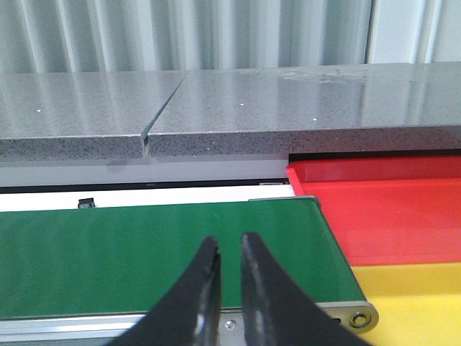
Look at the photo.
Operator: Would the horizontal pixel coordinate of the centre be larger than that of the yellow tray seen at (x=414, y=298)?
A: no
B: yes
Robot: A
Operator: If you faced the camera, which of your ears, right or left, would be farther from the red tray seen at (x=389, y=209)?
A: right
B: left
Robot: A
Operator: Which way should the red tray seen at (x=389, y=209) slide to get closer to the centre of the photo, left or right?
A: right
B: left
Robot: B
